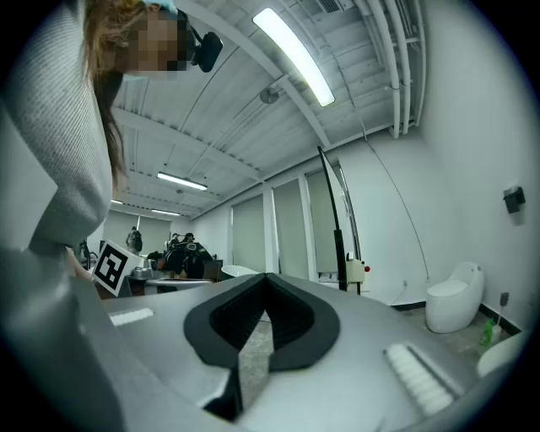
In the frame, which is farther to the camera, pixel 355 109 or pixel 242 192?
pixel 242 192

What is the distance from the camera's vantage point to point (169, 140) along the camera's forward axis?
1.500m

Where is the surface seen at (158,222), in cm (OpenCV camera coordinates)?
(-479.9, 44.2, 452.6)

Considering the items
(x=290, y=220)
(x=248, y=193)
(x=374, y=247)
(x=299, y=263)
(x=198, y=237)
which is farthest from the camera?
(x=198, y=237)

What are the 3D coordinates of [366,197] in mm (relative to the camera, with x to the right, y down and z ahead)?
(1450, -225, 1611)

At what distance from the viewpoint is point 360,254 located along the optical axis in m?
1.532

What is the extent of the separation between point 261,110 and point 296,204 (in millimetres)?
1743

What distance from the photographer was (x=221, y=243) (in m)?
3.850

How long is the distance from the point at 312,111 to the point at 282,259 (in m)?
2.547

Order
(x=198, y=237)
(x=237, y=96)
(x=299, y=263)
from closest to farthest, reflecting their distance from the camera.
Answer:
(x=237, y=96)
(x=299, y=263)
(x=198, y=237)

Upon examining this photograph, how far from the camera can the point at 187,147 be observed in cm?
172.3

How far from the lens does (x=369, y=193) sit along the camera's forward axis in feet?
5.210

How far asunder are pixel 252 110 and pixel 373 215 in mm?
2213

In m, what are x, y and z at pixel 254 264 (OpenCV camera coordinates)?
(-0.343, 1.267, 2.945)

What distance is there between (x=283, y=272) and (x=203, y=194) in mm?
3100

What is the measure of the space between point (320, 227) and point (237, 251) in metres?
2.401

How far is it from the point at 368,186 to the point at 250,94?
6.720ft

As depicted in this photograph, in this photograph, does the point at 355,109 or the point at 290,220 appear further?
the point at 290,220

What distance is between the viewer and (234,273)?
2.568 meters

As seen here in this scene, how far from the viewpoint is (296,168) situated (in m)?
2.576

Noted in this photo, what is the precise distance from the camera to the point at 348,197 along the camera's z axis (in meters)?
1.818

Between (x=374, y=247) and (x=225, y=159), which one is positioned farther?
(x=225, y=159)

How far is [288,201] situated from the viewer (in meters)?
2.664
